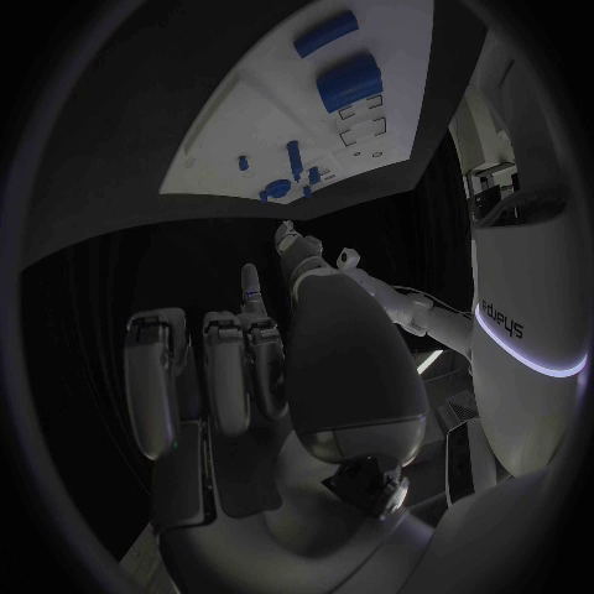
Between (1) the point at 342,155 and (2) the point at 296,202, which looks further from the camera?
(2) the point at 296,202

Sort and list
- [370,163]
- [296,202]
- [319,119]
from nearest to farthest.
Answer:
[319,119], [370,163], [296,202]

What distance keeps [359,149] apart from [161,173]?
32.4 cm

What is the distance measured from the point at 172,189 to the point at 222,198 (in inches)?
5.38

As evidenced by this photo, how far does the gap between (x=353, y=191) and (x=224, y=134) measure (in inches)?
19.72

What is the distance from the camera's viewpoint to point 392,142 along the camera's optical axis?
0.725 feet

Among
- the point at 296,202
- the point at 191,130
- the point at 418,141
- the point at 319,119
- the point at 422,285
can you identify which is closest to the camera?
the point at 191,130

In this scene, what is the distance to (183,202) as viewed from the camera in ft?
0.936

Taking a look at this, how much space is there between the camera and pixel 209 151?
16.0cm

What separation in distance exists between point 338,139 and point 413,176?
1.273 ft

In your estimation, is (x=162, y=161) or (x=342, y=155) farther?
(x=342, y=155)

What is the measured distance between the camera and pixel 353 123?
6.23 inches

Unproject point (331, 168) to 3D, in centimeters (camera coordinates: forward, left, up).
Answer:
(31.1, -8.3, 21.7)

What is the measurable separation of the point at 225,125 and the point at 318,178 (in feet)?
0.683

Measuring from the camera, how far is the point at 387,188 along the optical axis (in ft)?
1.714

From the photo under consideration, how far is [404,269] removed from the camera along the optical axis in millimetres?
1101

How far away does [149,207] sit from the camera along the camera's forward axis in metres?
0.234

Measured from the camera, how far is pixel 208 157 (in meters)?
0.168

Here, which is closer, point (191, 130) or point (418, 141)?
point (191, 130)

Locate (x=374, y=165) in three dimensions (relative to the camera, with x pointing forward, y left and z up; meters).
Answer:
(0.311, -0.189, 0.241)

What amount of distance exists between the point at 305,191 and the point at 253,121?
0.931 ft

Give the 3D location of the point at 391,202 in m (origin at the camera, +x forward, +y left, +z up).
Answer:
(0.998, -0.713, 0.538)

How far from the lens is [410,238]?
104.8 cm
